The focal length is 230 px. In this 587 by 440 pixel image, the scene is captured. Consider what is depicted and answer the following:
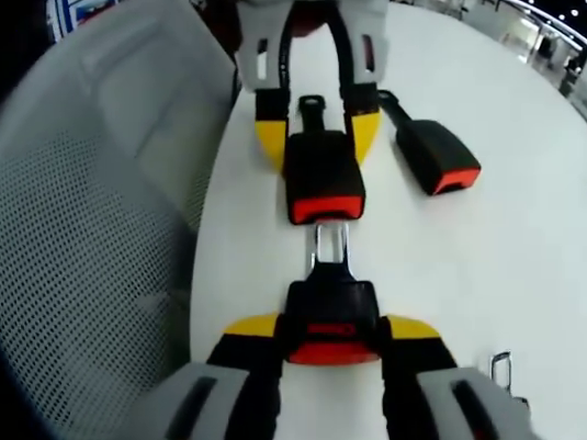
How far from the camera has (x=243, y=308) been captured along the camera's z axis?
0.135m

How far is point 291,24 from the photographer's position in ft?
0.358

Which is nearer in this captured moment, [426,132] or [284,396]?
[284,396]

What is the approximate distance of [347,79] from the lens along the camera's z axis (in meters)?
0.128

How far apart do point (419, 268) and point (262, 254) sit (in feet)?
0.344

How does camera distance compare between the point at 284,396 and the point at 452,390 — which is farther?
the point at 284,396

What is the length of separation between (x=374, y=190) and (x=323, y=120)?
0.093 m

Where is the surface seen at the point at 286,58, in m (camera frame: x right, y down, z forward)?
(-0.008, -0.105, 0.126)

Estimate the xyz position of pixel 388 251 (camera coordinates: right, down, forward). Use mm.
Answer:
(63, 21, 143)

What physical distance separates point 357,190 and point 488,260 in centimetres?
11.9

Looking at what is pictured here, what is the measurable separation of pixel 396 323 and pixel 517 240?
0.503 ft

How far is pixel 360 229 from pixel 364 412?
121mm

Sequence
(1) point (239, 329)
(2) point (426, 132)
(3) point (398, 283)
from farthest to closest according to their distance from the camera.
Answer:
(2) point (426, 132), (3) point (398, 283), (1) point (239, 329)

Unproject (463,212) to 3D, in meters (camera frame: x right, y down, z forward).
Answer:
(0.135, -0.006, 0.150)

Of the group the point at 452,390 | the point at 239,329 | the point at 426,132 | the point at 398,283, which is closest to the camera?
the point at 452,390

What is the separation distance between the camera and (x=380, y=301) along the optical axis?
128mm

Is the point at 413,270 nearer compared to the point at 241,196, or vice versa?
the point at 413,270

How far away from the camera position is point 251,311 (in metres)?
0.134

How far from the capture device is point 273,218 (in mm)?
164

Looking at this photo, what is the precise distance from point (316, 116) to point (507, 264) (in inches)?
8.62

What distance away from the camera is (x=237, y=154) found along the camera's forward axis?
201 millimetres

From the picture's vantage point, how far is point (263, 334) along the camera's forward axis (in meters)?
0.088

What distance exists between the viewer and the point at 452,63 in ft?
1.015
